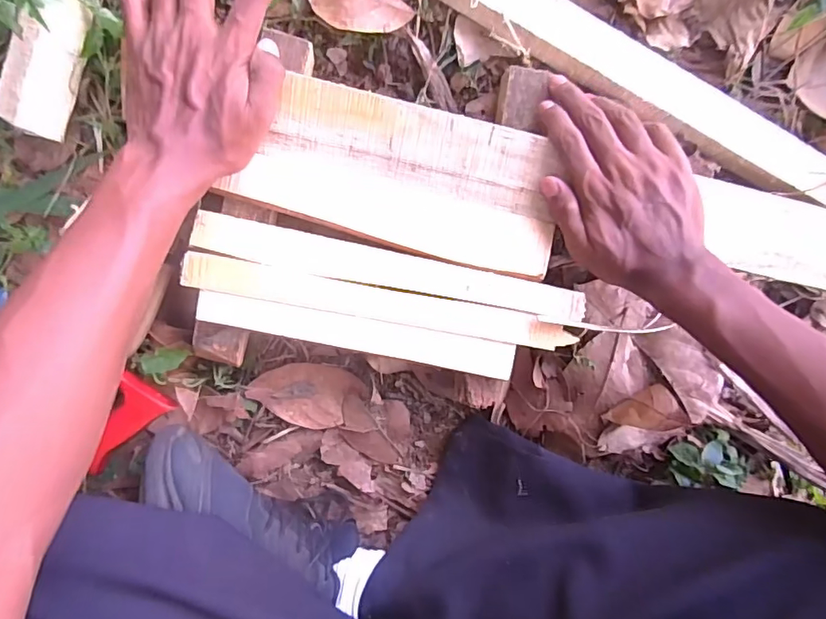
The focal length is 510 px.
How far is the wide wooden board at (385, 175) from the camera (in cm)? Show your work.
Endpoints: (221, 182), (547, 265)
Real size: about 25.3 cm
Size in pixels = sqrt((547 - 221)^2 + (265 - 182)^2) = 336 px
Depth = focal length * real size / size in pixels = 510 * 25.3 / 336 = 38.4 cm
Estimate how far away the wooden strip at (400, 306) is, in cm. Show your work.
Endpoints: (181, 267), (576, 342)
Real size: about 31.2 cm
Size in pixels = sqrt((576 - 181)^2 + (342 - 267)^2) = 402 px
Depth = focal length * real size / size in pixels = 510 * 31.2 / 402 = 39.6 cm
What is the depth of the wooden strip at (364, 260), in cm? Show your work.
Endpoints: (192, 228), (583, 312)
Real size: about 30.7 cm
Size in pixels = sqrt((583 - 192)^2 + (312 - 228)^2) = 400 px
Depth = focal length * real size / size in pixels = 510 * 30.7 / 400 = 39.1 cm
